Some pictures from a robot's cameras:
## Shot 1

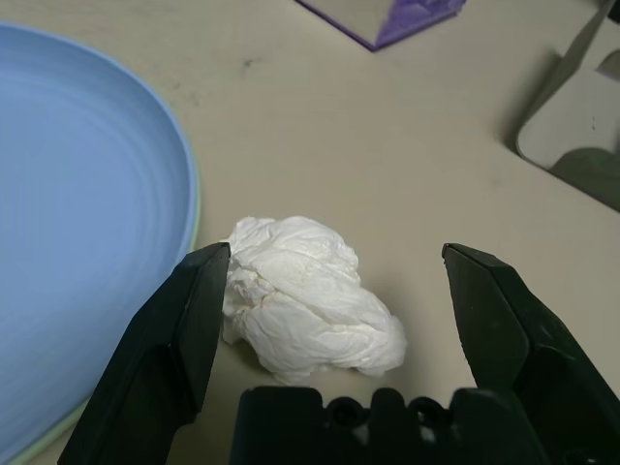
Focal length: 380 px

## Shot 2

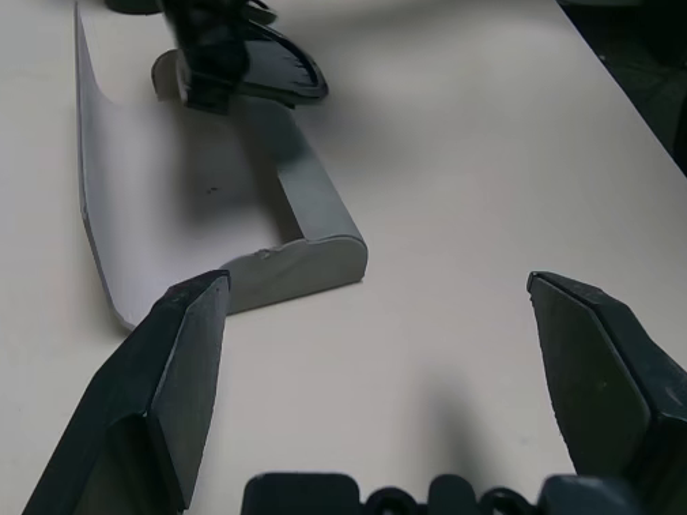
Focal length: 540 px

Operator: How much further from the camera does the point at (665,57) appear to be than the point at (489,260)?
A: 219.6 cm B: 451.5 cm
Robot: A
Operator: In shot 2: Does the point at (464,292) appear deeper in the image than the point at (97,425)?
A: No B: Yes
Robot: B
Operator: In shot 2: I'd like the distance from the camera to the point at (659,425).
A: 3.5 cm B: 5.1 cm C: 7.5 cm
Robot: C
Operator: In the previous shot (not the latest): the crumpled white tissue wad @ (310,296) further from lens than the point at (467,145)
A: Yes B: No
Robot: B
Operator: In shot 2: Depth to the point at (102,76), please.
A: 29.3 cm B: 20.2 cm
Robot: A
